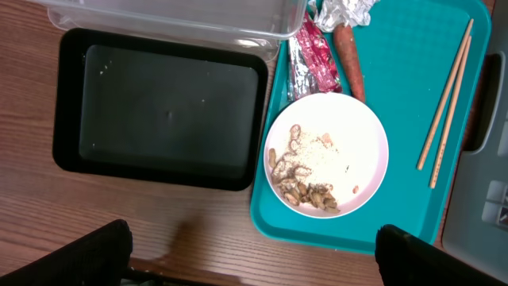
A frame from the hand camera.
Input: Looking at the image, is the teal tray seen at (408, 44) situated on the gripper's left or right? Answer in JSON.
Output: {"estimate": "right"}
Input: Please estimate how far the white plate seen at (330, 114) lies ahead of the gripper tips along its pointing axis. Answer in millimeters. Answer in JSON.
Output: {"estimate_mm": 293}
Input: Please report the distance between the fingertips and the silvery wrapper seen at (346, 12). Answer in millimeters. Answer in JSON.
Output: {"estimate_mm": 354}
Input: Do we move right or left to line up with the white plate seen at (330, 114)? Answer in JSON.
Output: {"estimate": "right"}
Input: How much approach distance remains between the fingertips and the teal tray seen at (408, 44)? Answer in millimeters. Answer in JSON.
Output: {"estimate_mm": 346}
